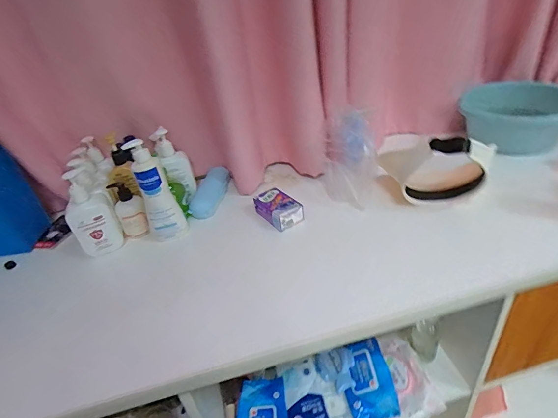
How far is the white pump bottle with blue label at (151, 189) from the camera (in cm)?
75.6
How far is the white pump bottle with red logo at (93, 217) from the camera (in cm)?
76.1
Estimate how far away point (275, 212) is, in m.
0.80
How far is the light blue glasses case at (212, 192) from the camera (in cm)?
92.8
